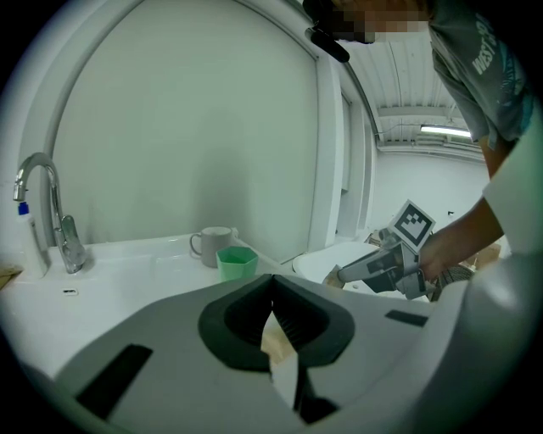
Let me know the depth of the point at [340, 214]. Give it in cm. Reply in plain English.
Along the camera's viewing axis, the point at [340, 214] is 177.4 centimeters out.

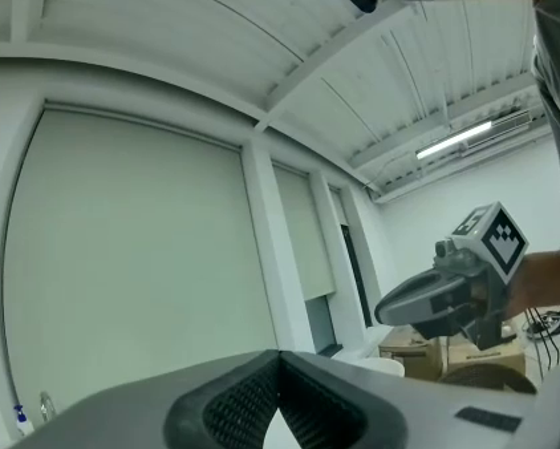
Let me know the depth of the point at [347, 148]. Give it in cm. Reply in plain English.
Along the camera's viewing axis, the point at [347, 148] is 260.2 centimeters out.

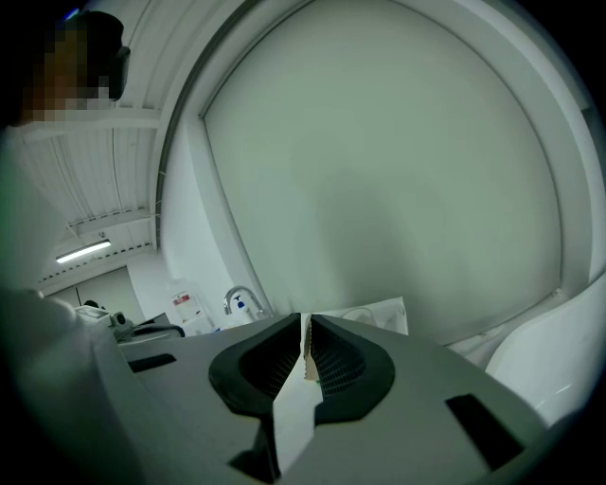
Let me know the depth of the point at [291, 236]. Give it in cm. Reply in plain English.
Along the camera's viewing axis, the point at [291, 236] is 63.6 centimeters out.

